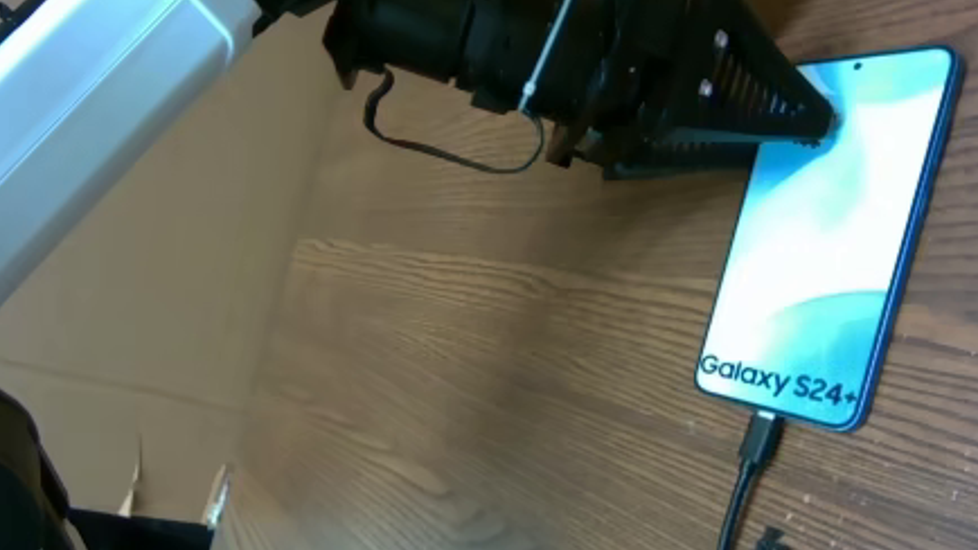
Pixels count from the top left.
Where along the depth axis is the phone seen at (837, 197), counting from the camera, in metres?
approximately 0.311 metres
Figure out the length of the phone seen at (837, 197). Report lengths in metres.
approximately 0.158 metres
